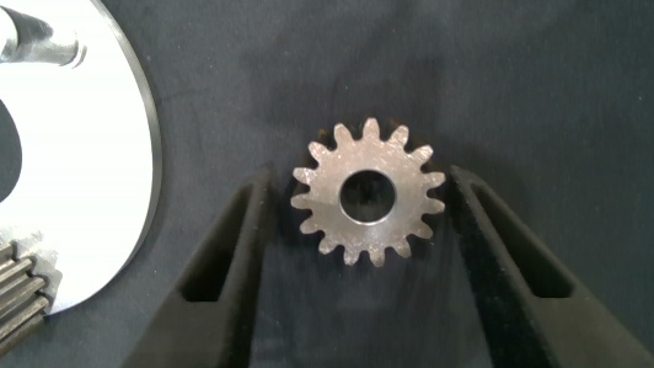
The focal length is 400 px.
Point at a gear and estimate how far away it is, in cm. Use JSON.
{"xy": [366, 154], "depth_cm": 11.1}
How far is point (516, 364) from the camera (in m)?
0.079
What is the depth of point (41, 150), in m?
0.129
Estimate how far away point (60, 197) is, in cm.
13.3
